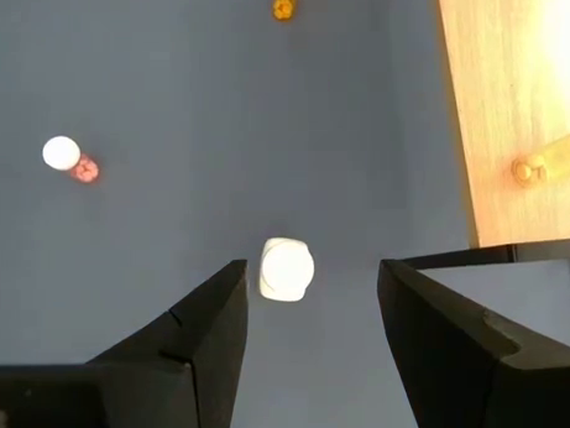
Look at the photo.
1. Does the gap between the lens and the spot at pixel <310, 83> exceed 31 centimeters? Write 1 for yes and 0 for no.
1
